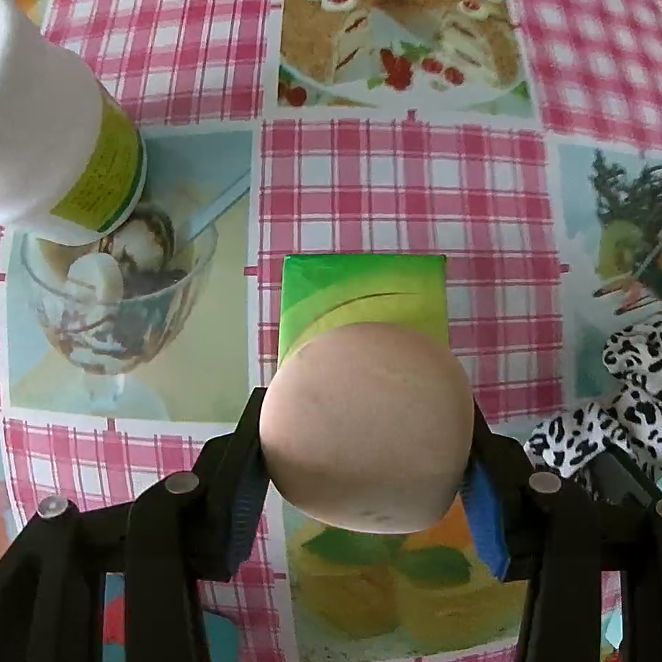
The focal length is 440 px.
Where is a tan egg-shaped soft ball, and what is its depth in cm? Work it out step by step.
Location: (369, 411)
Edge pixels: (261, 408), (470, 443)
Apparent span = √((470 − 261)² + (443 − 408)²) = 212 px
Physical span ≈ 4.6 cm
Distance from the camera = focal length × physical span ÷ apparent span = 440 × 4.6 ÷ 212 = 9.5 cm
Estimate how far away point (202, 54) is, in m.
0.165
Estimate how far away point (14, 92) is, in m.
0.068
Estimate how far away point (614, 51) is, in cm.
18.8
